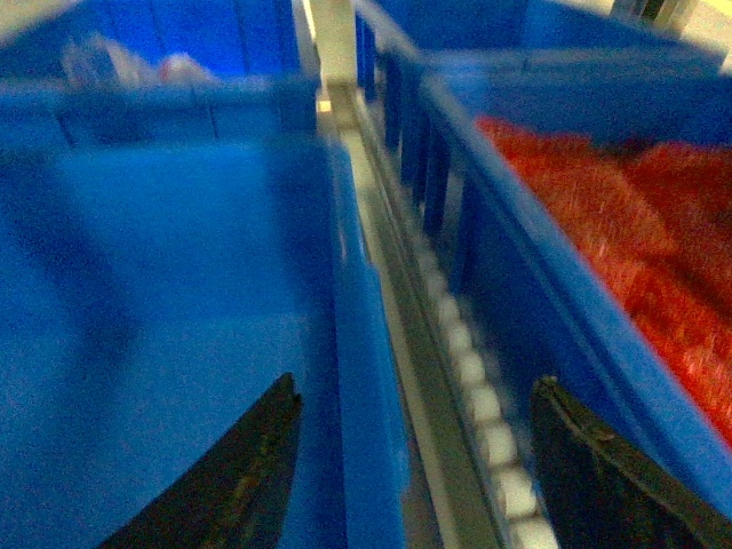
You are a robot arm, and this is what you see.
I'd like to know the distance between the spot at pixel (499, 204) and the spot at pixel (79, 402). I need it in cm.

34.2

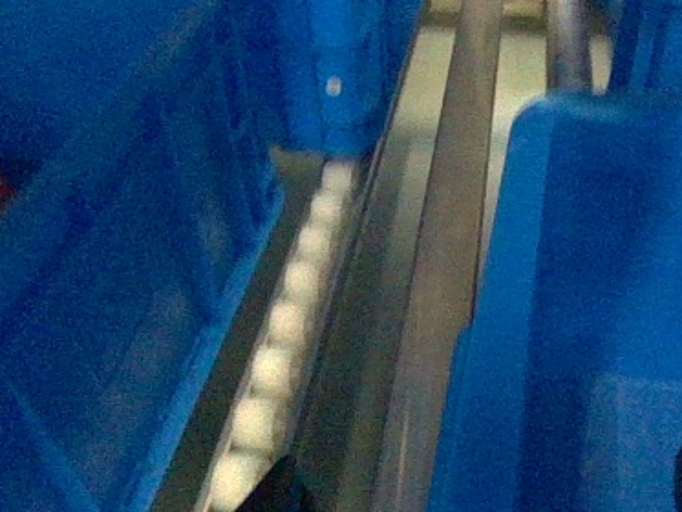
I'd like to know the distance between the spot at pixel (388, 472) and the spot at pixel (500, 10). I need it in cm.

51.1

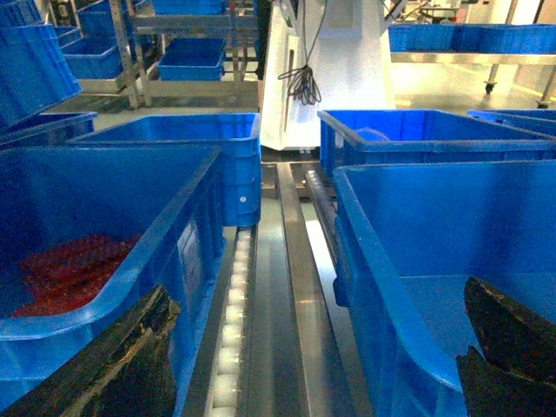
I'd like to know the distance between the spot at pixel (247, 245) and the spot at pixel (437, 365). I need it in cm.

46.6

